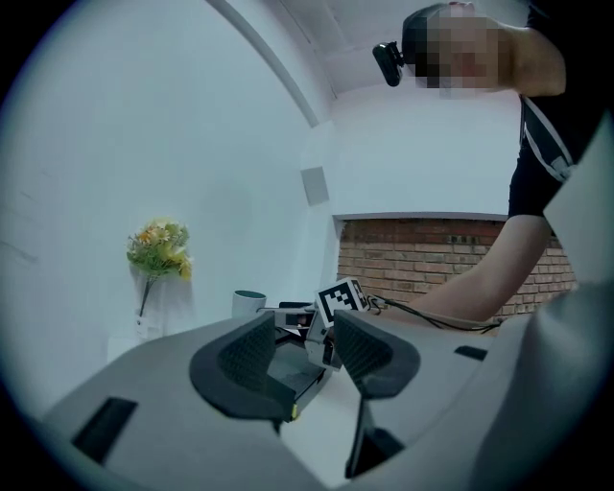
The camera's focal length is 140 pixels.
Please verify whether the lens is less than 20 cm from the cup. Yes or no? Answer 'can't see it' if you can't see it.
Answer:
no
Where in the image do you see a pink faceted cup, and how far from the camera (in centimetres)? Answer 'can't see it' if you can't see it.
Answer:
can't see it
